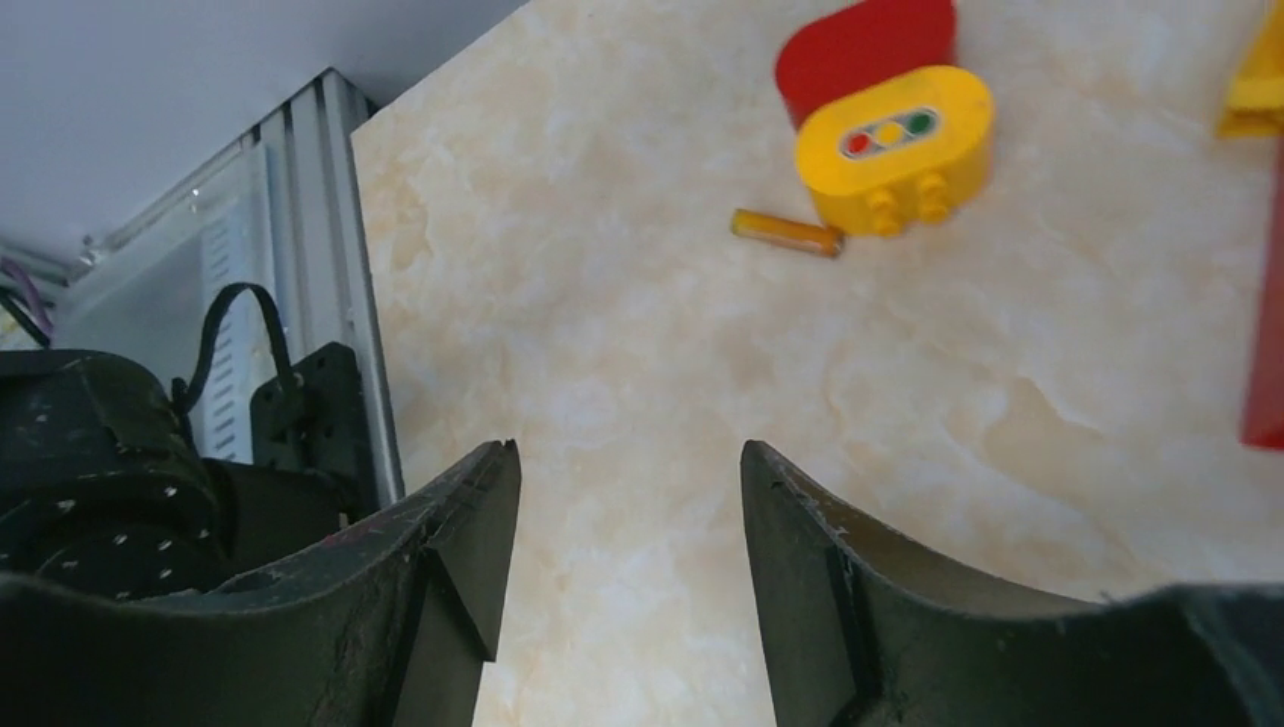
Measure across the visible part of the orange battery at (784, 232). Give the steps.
Real size: about 4.4 cm
Edges: (731, 221), (842, 245)
Size in pixels = sqrt((842 - 731)^2 + (245 - 221)^2) = 114 px
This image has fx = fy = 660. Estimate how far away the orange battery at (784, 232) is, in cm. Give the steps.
Distance from the camera = focal length * real size / size in pixels = 660 * 4.4 / 114 = 25.5 cm
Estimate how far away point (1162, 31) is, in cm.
21.7
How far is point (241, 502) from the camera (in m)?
0.248
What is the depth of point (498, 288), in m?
0.314
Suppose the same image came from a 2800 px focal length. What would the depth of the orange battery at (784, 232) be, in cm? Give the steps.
Distance from the camera = focal length * real size / size in pixels = 2800 * 4.4 / 114 = 108.1 cm
